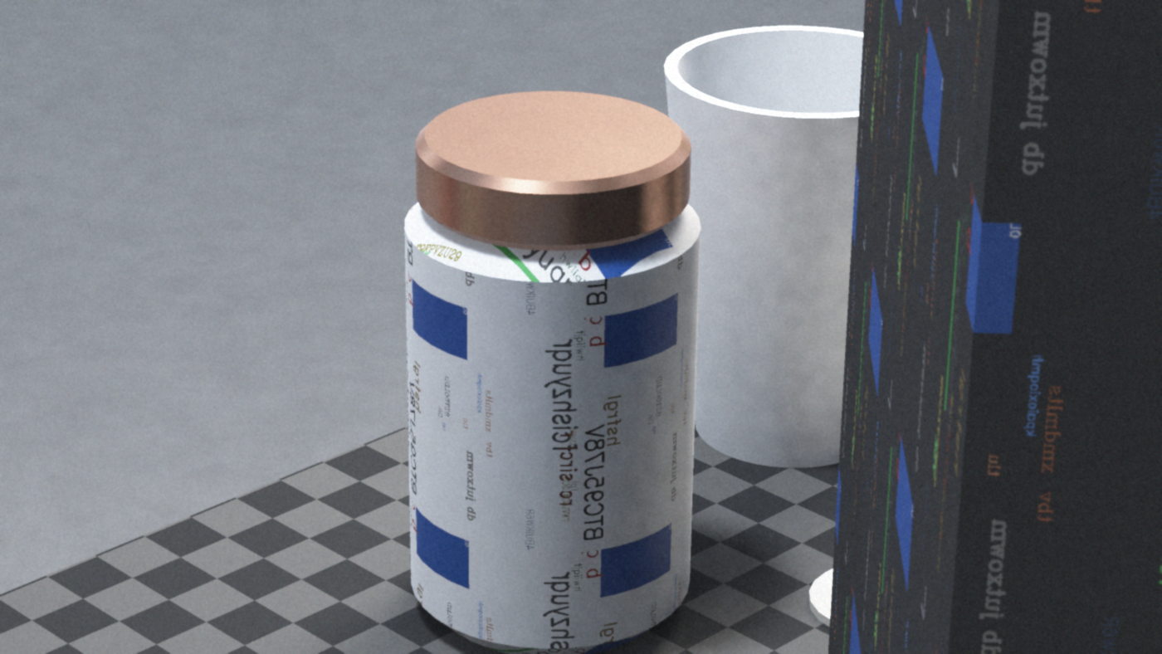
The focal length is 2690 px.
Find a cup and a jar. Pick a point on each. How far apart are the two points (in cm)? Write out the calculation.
Cup: pixel (771, 233), depth ≈ 63.5 cm
Jar: pixel (551, 370), depth ≈ 55.0 cm
Difference across the image ≈ 6.0 cm
Depth difference = 63.5 − 55.0 = 8.5 cm
Straight-line distance = √(difference across the image² + depth difference²) = √(6.0² + 8.5²) = 10.4 cm
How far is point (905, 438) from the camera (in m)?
0.42
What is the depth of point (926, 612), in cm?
38.1
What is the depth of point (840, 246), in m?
0.64
